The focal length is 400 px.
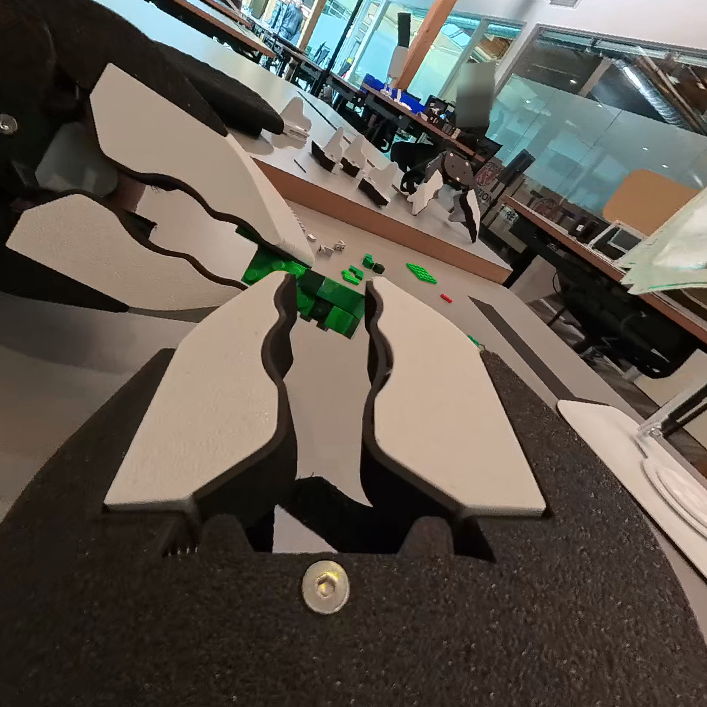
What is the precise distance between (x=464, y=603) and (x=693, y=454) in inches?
143.54

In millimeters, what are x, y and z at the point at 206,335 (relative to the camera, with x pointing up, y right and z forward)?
(5, -36, 95)

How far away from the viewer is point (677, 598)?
0.194 feet

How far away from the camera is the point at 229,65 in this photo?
905 millimetres

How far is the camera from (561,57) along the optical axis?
448.1 centimetres

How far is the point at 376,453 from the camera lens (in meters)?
0.073

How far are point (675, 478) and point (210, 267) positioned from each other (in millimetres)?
450

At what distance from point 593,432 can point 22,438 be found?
447mm

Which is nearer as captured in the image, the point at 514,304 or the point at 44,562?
the point at 44,562

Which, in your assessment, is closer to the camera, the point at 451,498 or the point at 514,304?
the point at 451,498

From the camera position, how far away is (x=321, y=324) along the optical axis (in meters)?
0.143

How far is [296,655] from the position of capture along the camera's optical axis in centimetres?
4.8

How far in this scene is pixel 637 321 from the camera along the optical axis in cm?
157.1

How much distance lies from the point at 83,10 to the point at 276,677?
0.167 metres

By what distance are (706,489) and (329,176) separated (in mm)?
577

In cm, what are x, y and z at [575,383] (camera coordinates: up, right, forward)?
(-3.1, 26.7, 51.3)

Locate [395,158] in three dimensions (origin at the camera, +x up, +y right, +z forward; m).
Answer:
(1.906, 0.395, 3.713)

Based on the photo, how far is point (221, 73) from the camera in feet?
1.611

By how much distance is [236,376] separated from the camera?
85 millimetres
